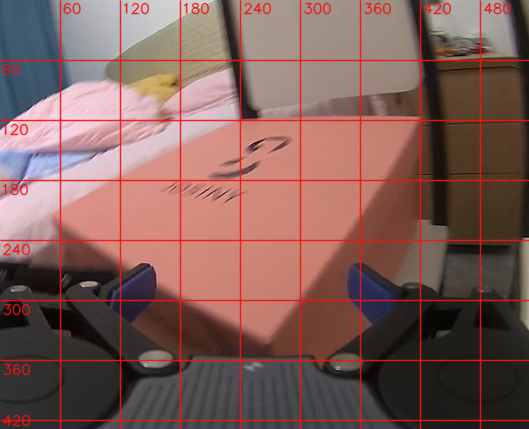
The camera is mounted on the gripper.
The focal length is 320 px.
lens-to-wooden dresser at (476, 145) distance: 0.718 m
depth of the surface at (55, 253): 0.325 m
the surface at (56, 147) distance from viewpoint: 0.732 m
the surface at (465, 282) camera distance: 0.792 m
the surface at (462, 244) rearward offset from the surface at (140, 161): 0.420 m
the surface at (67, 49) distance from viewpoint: 2.314 m
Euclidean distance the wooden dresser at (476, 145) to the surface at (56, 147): 1.139 m
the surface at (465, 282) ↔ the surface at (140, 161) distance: 0.887 m
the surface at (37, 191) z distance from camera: 0.422 m
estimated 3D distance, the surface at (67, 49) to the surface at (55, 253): 2.991 m
